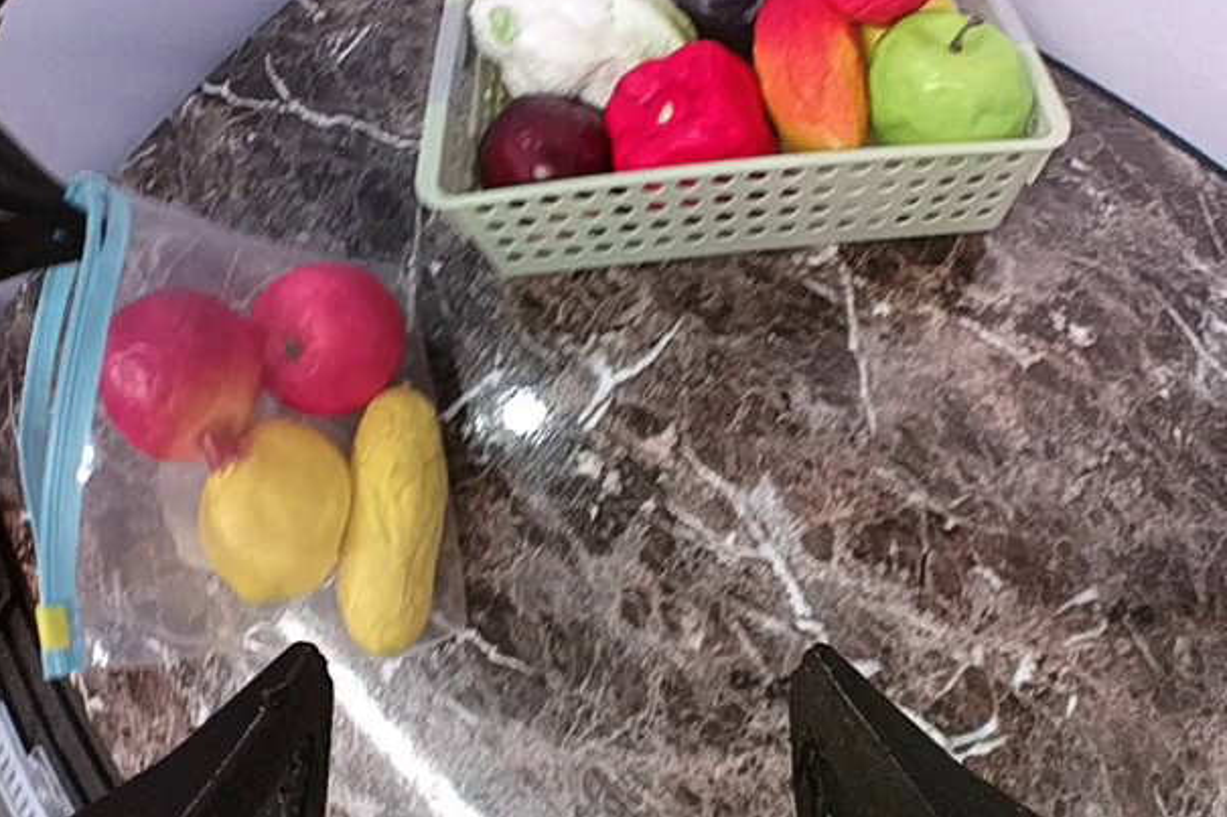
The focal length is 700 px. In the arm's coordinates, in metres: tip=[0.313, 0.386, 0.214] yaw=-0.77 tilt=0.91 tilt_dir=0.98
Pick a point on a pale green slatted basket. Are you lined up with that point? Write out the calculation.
Pale green slatted basket: pixel (873, 191)
Going straight down, the gripper lands at: (672, 657)
Error right in the picture: about 0.107 m
Error up in the picture: about 0.184 m
Picture right, in the arm's axes = (cos(yaw), sin(yaw)) = (cos(-0.77), sin(-0.77)) = (0.718, -0.696)
Picture up, in the arm's axes = (-sin(yaw), cos(yaw)) = (0.696, 0.718)
Move = error right * picture right + error up * picture up = 0.107 * (0.718, -0.696) + 0.184 * (0.696, 0.718) = (0.205, 0.058) m
Goal = tip + move = (0.313, 0.386) + (0.205, 0.058) = (0.518, 0.444) m
Length of the move = sqrt(0.205^2 + 0.058^2) = 0.213 m
Lined up (within 0.02 m)? 0.213 >= 0.02, so no
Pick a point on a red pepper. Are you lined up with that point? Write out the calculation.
Red pepper: pixel (688, 108)
Going straight down, the gripper lands at: (672, 657)
Error right in the picture: about 0.029 m
Error up in the picture: about 0.215 m
Picture right, in the arm's axes = (cos(yaw), sin(yaw)) = (cos(-0.77), sin(-0.77)) = (0.718, -0.696)
Picture up, in the arm's axes = (-sin(yaw), cos(yaw)) = (0.696, 0.718)
Move = error right * picture right + error up * picture up = 0.029 * (0.718, -0.696) + 0.215 * (0.696, 0.718) = (0.170, 0.134) m
Goal = tip + move = (0.313, 0.386) + (0.170, 0.134) = (0.483, 0.520) m
Length of the move = sqrt(0.170^2 + 0.134^2) = 0.216 m
Lined up (within 0.02 m)? 0.216 >= 0.02, so no
